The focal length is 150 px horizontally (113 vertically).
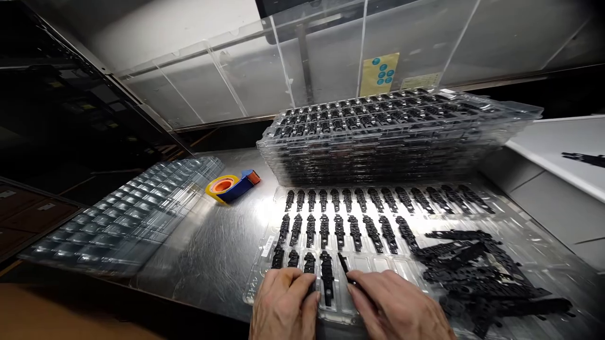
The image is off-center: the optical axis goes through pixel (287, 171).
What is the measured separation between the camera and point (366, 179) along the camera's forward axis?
0.404m

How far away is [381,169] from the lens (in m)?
0.372

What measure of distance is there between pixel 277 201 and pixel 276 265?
18.8 centimetres

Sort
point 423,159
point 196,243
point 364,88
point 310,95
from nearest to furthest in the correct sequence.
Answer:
point 423,159 < point 196,243 < point 364,88 < point 310,95

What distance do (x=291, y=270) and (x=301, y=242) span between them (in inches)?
3.35

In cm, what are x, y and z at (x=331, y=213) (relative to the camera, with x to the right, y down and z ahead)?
(10.4, 13.3, 35.3)

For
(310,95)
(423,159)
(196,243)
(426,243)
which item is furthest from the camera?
(310,95)

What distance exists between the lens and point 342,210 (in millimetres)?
357

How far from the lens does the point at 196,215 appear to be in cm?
50.2

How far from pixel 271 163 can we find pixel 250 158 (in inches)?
11.59

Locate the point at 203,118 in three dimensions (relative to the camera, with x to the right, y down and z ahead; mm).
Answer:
(-385, -320, 677)

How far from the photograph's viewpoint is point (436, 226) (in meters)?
0.287

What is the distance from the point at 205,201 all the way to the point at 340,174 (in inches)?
19.08

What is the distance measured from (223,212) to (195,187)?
0.536ft

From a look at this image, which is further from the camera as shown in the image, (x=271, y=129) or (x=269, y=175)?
(x=269, y=175)

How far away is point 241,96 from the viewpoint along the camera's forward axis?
556 mm

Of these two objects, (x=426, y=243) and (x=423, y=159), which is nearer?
(x=426, y=243)

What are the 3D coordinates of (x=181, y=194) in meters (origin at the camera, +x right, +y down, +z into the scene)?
(-0.330, 0.093, 0.462)

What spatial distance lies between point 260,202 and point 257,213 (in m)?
0.046

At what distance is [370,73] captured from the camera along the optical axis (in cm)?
44.0

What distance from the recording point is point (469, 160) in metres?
0.326

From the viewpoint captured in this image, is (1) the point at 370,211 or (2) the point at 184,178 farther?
(2) the point at 184,178

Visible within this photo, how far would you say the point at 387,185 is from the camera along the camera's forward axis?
1.251 ft
